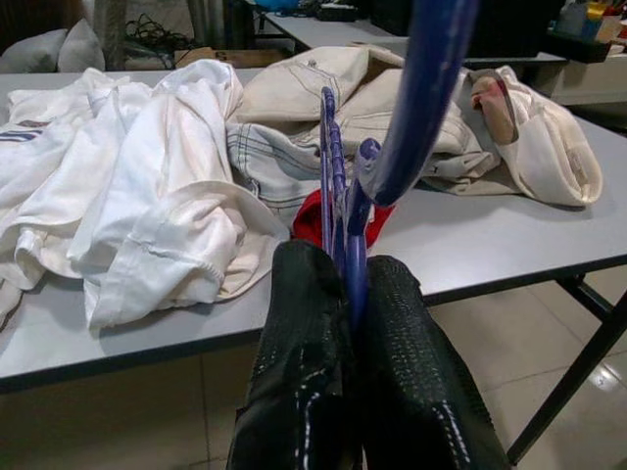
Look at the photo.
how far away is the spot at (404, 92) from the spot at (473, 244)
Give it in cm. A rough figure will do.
37 cm.
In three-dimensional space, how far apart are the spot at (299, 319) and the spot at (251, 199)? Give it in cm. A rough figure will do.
27 cm.
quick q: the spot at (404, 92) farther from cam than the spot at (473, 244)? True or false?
False.
